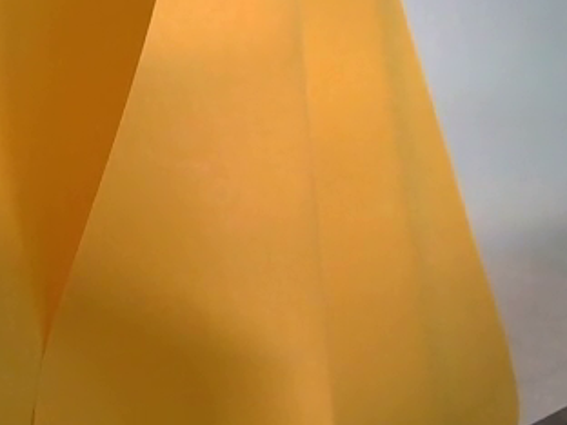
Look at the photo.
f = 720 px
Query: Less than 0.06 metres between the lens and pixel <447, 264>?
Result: no
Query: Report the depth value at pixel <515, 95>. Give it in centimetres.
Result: 13.8 centimetres
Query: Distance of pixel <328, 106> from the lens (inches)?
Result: 4.3 inches
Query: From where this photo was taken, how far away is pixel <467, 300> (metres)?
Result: 0.127 metres
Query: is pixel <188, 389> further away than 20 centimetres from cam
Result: no
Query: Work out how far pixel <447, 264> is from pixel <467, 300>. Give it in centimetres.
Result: 0.8 centimetres
